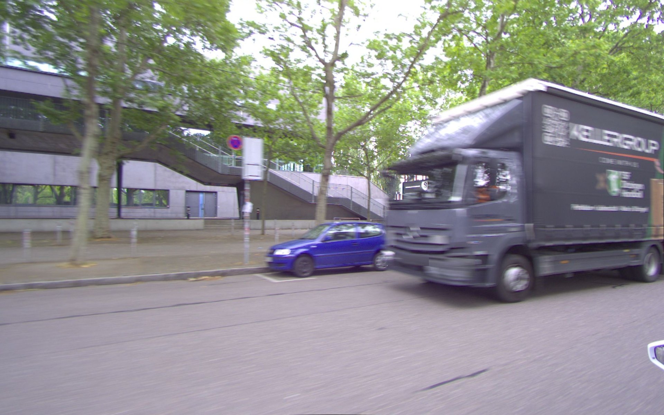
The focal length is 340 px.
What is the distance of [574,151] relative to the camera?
659cm

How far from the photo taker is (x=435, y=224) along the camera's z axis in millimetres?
6492

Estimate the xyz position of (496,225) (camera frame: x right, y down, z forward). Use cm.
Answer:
(276, 25, 582)

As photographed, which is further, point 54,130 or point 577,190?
point 54,130

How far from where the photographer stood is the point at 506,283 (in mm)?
7262

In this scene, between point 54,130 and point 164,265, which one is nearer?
point 164,265

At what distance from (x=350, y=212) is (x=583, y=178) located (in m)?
24.3

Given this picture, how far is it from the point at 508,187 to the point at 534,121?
4.39ft

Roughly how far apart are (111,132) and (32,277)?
30.8 feet

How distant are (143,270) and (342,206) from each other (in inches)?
873

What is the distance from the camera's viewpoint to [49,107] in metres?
14.2

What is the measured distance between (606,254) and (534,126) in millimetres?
3397

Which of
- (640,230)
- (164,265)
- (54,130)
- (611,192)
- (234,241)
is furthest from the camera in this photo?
(54,130)

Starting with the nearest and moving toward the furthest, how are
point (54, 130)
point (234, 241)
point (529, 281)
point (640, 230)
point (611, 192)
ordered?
1. point (529, 281)
2. point (611, 192)
3. point (640, 230)
4. point (234, 241)
5. point (54, 130)

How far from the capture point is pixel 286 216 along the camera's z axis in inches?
1130

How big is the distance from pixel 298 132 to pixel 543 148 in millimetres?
12945

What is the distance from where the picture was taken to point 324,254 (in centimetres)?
901

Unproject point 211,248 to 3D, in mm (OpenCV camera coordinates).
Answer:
(-4607, 1370, 12761)

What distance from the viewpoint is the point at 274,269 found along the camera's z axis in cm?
993

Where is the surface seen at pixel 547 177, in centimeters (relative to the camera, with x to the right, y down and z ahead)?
(396, -59, 633)

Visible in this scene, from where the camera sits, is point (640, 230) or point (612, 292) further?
point (640, 230)

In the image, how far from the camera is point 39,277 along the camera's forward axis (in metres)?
7.61

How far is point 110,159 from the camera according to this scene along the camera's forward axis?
597 inches
